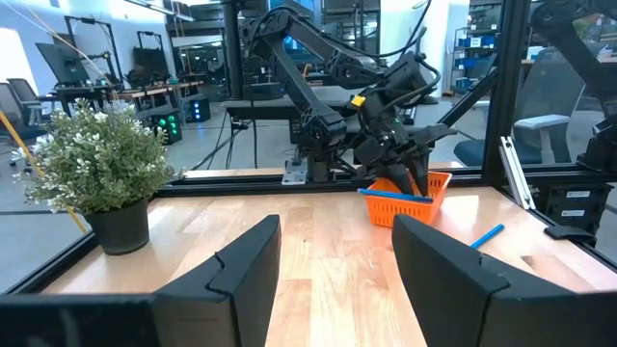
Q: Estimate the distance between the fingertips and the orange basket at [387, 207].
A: 40.5cm
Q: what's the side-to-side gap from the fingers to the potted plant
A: 27.1cm left
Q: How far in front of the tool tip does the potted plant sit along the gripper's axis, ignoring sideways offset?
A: 26.9cm
